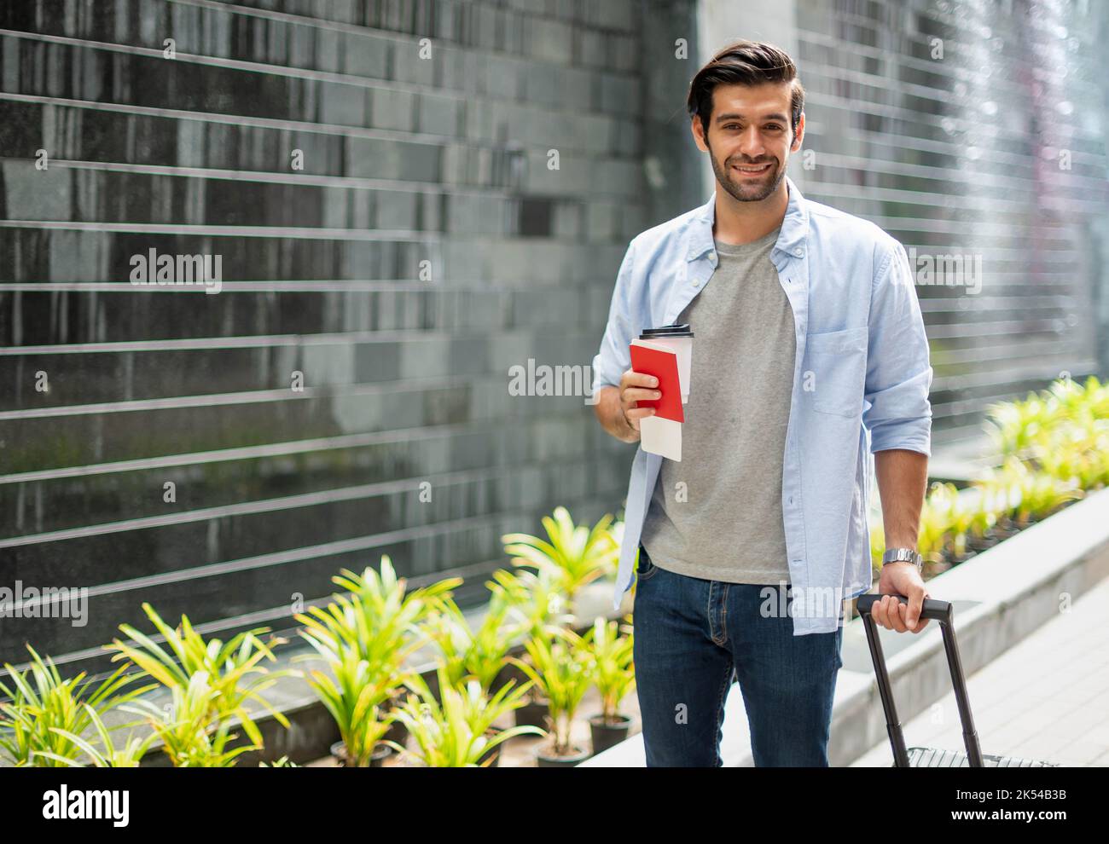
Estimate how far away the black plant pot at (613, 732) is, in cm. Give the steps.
Edge pixels: (589, 723), (632, 723)
True span ≈ 15.9 cm
Apparent span = 632 - 589 = 43 px
Focal length ≈ 1110 px
Distance = focal length × true span / apparent span = 1110 × 15.9 / 43 = 410.4 cm
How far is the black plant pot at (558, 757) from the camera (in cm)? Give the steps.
Edge pixels: (535, 756), (589, 756)
True span ≈ 19.3 cm
Apparent span = 589 - 535 = 54 px
Distance = focal length × true span / apparent span = 1110 × 19.3 / 54 = 396.7 cm
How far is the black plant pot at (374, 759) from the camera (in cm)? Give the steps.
Edge pixels: (330, 752), (392, 756)
True span ≈ 22.6 cm
Apparent span = √((392 - 330)² + (756 - 752)²) = 62 px
Distance = focal length × true span / apparent span = 1110 × 22.6 / 62 = 404.6 cm
